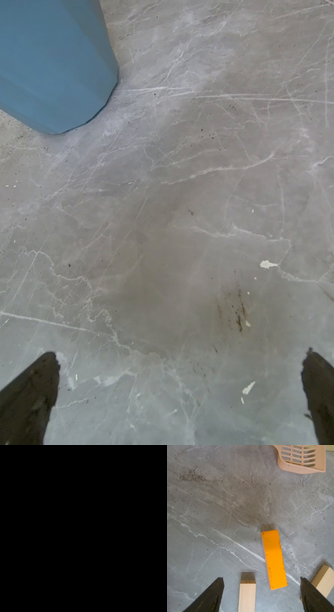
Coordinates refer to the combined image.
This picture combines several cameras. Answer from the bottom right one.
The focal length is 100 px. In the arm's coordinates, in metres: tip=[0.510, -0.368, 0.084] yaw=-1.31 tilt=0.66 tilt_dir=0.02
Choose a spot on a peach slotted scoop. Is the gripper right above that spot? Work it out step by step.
Peach slotted scoop: at (302, 458)
Spot straight below the gripper: (252, 567)
Offset right in the picture: about 0.098 m
Offset up in the picture: about 0.198 m
Picture right, in the arm's axes = (cos(yaw), sin(yaw)) = (cos(-1.31), sin(-1.31)) = (0.258, -0.966)
Picture up, in the arm's axes = (-sin(yaw), cos(yaw)) = (0.966, 0.258)
Move = offset right * picture right + offset up * picture up = 0.098 * (0.258, -0.966) + 0.198 * (0.966, 0.258) = (0.217, -0.044) m
Goal = tip + move = (0.510, -0.368) + (0.217, -0.044) = (0.727, -0.412) m
Length of the move = sqrt(0.217^2 + (-0.044)^2) = 0.221 m
Lined up (within 0.02 m)? 0.221 >= 0.02, so no
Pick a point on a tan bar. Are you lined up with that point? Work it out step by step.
Tan bar: at (247, 598)
Spot straight below the gripper: (252, 567)
Offset right in the picture: about -0.008 m
Offset up in the picture: about -0.039 m
Picture right, in the arm's axes = (cos(yaw), sin(yaw)) = (cos(-1.31), sin(-1.31)) = (0.258, -0.966)
Picture up, in the arm's axes = (-sin(yaw), cos(yaw)) = (0.966, 0.258)
Move = offset right * picture right + offset up * picture up = -0.008 * (0.258, -0.966) + (-0.039) * (0.966, 0.258) = (-0.040, -0.002) m
Goal = tip + move = (0.510, -0.368) + (-0.040, -0.002) = (0.470, -0.370) m
Length of the move = sqrt((-0.040)^2 + (-0.002)^2) = 0.040 m
Lined up (within 0.02 m)? 0.040 >= 0.02, so no
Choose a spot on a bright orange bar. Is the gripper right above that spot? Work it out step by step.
Bright orange bar: at (274, 560)
Spot straight below the gripper: (252, 567)
Offset right in the picture: about 0.034 m
Offset up in the picture: about 0.013 m
Picture right, in the arm's axes = (cos(yaw), sin(yaw)) = (cos(-1.31), sin(-1.31)) = (0.258, -0.966)
Picture up, in the arm's axes = (-sin(yaw), cos(yaw)) = (0.966, 0.258)
Move = offset right * picture right + offset up * picture up = 0.034 * (0.258, -0.966) + 0.013 * (0.966, 0.258) = (0.021, -0.029) m
Goal = tip + move = (0.510, -0.368) + (0.021, -0.029) = (0.531, -0.397) m
Length of the move = sqrt(0.021^2 + (-0.029)^2) = 0.036 m
Lined up (within 0.02 m)? 0.036 >= 0.02, so no
